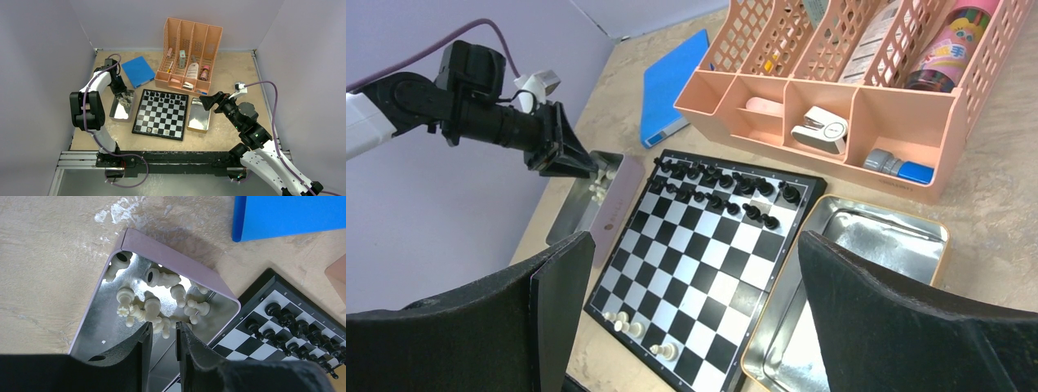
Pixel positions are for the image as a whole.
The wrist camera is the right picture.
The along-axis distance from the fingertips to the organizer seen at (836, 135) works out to 0.199m.
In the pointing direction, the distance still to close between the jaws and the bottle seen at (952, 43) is 0.249m.
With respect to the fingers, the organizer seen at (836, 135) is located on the right.
